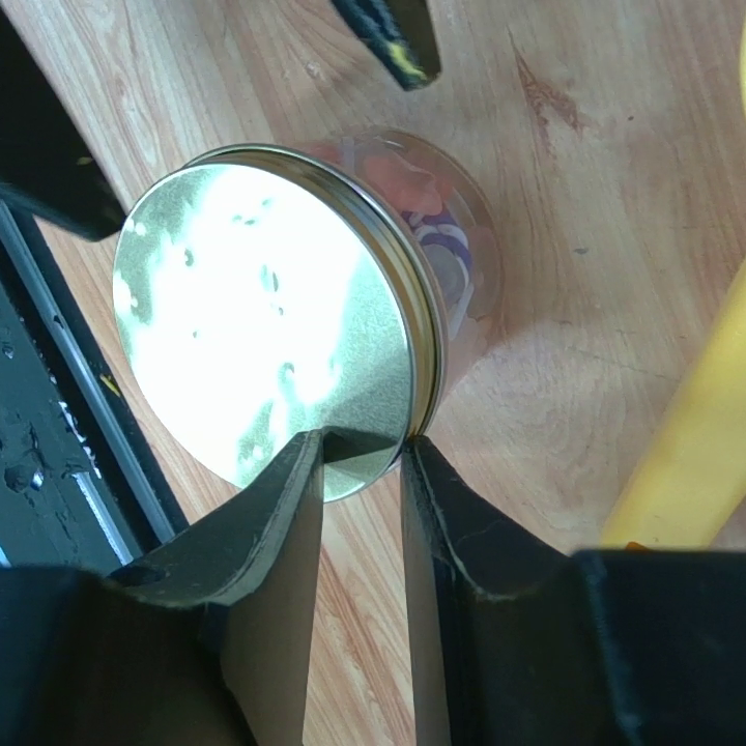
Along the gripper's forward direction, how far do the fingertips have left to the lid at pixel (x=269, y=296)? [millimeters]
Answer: Looks like 20 mm.
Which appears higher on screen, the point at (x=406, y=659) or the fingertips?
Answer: In the photo, the fingertips appear higher than the point at (x=406, y=659).
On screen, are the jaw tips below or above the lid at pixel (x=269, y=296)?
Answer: In the picture, the jaw tips are below the lid at pixel (x=269, y=296).
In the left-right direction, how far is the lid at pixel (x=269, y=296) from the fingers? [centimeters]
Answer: 1.9 cm to the left or so.
